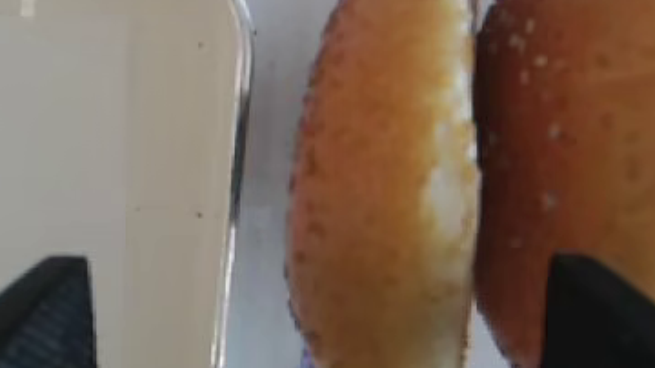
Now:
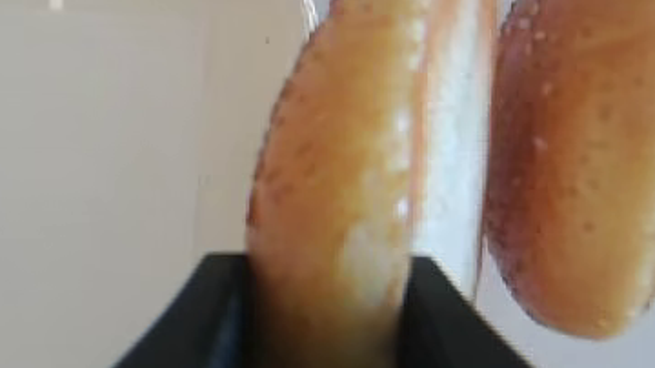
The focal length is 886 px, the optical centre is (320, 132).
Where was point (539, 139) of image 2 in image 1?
[546, 192]
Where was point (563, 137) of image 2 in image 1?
[577, 198]
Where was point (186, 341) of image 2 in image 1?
on the gripper
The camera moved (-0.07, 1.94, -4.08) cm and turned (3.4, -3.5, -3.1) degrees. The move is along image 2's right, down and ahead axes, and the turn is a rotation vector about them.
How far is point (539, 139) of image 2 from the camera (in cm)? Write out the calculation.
Same point in image 1: (546, 192)
Lens distortion: small
Corrected for the turn = (546, 192) rotated by (-3.4, 3.5, 3.1) degrees = (601, 261)
Disparity in y = 261 − 139 = 122 px
Pixels from centre = 261 − 132 = 129 px
Depth = (focal length × move down − pixels from centre × move ahead) / disparity = (886 × 1.94 − 129 × (-4.08)) / 122 = (1718.84 − (-526.32)) / 122 = 2245.16 / 122 = 18.4 cm
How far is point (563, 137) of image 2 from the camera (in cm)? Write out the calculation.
Same point in image 1: (577, 198)
Lens distortion: small
Corrected for the turn = (577, 198) rotated by (-3.4, 3.5, 3.1) degrees = (633, 269)
Disparity in y = 269 − 137 = 132 px
Pixels from centre = 269 − 132 = 137 px
Depth = (focal length × move down − pixels from centre × move ahead) / disparity = (886 × 1.94 − 137 × (-4.08)) / 132 = (1718.84 − (-558.96)) / 132 = 2277.8 / 132 = 17.3 cm
